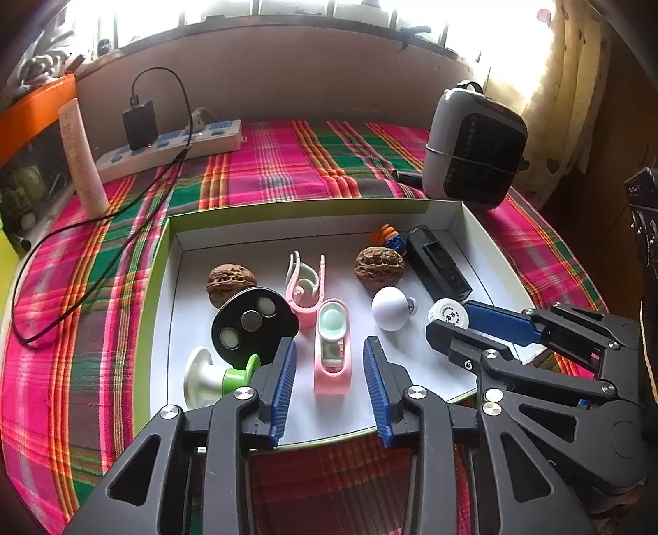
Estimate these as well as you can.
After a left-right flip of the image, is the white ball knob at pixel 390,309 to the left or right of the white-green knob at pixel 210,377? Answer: left
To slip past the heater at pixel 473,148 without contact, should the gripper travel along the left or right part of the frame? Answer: left
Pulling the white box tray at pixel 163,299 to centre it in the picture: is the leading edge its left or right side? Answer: right
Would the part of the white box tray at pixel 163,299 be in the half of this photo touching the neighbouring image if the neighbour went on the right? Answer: no
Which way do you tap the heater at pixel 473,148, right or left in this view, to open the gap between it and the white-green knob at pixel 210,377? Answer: right
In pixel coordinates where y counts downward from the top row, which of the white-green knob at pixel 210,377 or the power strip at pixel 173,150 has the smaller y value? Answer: the power strip
